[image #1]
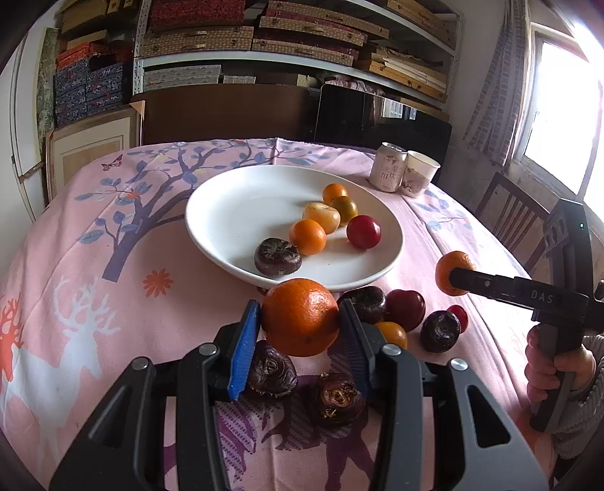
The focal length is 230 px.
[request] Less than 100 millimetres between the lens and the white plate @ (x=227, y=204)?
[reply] No
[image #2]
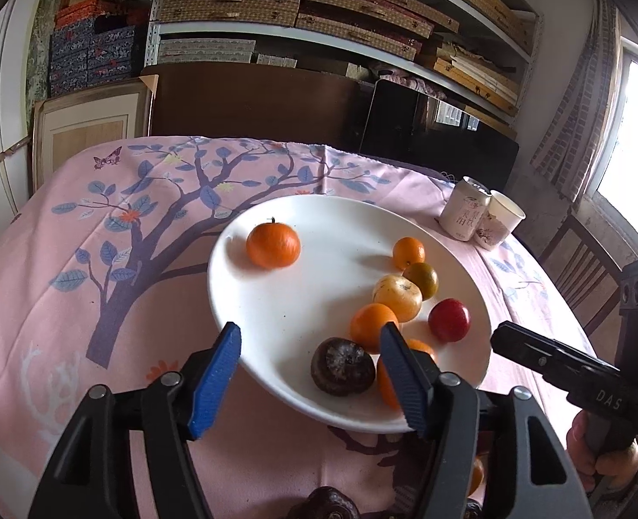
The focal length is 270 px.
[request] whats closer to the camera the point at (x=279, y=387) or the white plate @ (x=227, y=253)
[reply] The point at (x=279, y=387)
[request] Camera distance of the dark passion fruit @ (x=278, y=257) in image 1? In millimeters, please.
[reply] Around 197 millimetres
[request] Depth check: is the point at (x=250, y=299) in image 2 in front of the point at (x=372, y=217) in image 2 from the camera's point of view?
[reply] Yes
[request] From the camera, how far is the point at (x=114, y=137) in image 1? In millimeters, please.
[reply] Around 737 millimetres
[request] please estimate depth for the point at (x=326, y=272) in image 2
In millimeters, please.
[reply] Around 252 millimetres
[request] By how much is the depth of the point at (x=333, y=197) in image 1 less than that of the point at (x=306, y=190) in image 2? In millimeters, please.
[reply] 57 millimetres
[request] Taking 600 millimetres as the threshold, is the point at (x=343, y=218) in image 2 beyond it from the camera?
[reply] No
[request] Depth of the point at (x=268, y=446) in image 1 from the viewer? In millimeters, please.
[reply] Around 109 millimetres
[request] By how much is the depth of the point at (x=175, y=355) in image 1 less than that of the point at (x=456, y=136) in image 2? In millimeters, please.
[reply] 896 millimetres
